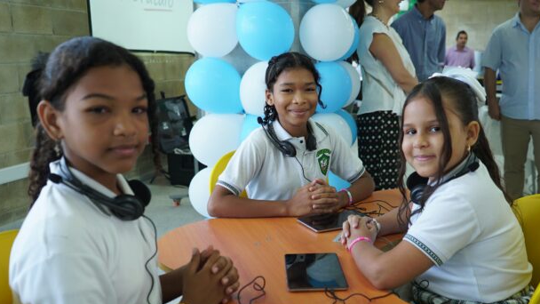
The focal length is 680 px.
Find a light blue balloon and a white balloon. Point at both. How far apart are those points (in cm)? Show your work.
Light blue balloon: pixel (214, 86), depth ~ 285.3 cm
White balloon: pixel (327, 32), depth ~ 276.0 cm
Difference across the image ~ 51.2 cm
Depth difference = 285.3 - 276.0 = 9.3 cm
Distance = sqrt(difference across the image**2 + depth difference**2) = sqrt(51.2**2 + 9.3**2) = 52.0 cm
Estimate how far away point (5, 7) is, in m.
3.434
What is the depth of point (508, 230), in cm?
163.3
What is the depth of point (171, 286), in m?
1.608
